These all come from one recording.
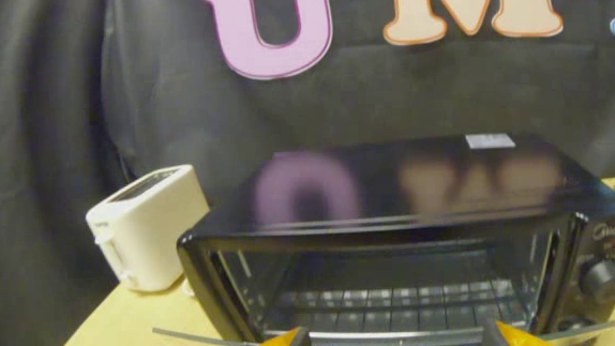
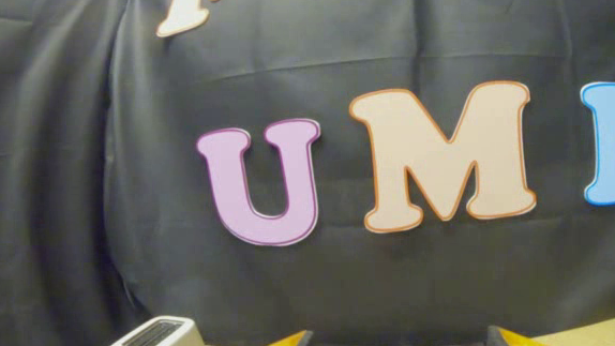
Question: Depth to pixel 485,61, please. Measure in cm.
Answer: Roughly 61.8 centimeters.

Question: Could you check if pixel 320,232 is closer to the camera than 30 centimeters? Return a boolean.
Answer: false

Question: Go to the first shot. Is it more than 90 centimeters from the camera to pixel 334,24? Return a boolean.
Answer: false

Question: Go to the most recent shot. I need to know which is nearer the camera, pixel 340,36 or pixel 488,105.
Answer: Pretty sure it's pixel 488,105.

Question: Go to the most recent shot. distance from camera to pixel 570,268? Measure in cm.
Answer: Pixel 570,268 sits about 57.9 centimeters away.

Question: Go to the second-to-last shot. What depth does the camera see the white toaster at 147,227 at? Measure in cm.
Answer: Approximately 49.5 centimeters.

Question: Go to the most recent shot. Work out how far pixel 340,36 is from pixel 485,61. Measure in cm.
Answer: Around 31.4 centimeters.

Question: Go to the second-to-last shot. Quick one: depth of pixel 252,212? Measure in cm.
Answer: I'd estimate 26.8 centimeters.

